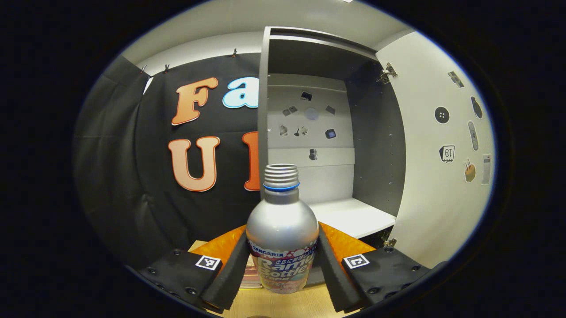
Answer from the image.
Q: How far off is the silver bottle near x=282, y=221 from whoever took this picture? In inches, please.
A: About 3.6 inches from the camera.
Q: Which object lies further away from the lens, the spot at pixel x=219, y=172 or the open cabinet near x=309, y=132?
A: It's the spot at pixel x=219, y=172.
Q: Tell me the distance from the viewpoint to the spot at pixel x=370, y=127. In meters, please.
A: Looks like 0.425 meters.
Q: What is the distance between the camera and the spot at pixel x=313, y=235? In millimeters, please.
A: About 94 millimeters from the camera.
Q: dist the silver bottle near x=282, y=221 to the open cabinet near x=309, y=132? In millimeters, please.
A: About 488 millimeters, straight-line.
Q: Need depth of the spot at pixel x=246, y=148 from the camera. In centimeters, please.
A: Somewhere near 65.5 centimeters.
